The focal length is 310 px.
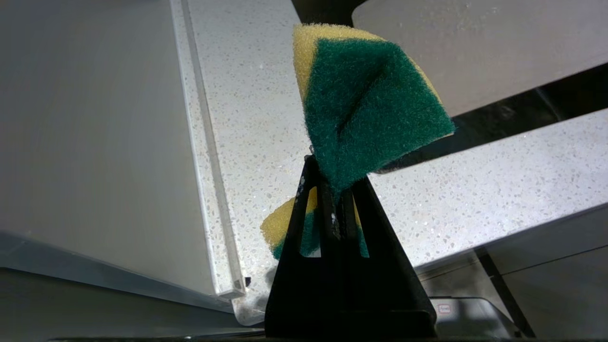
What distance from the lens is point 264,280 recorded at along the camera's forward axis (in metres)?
0.290
